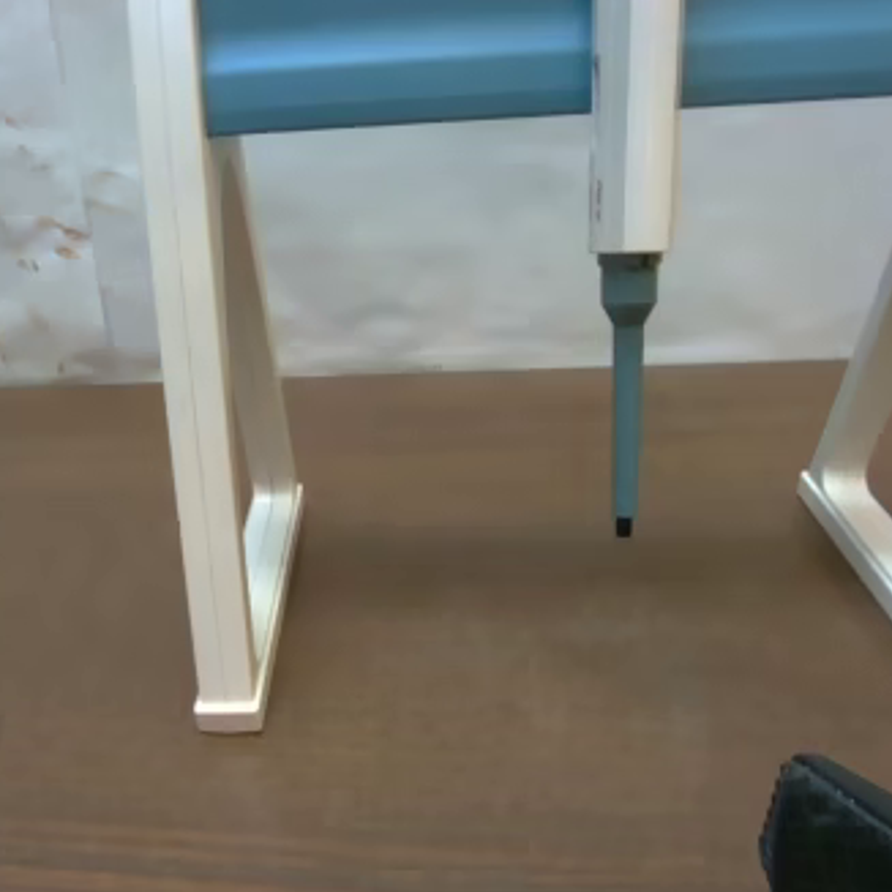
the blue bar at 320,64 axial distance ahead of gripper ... 235 millimetres.
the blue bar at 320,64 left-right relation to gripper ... Left.
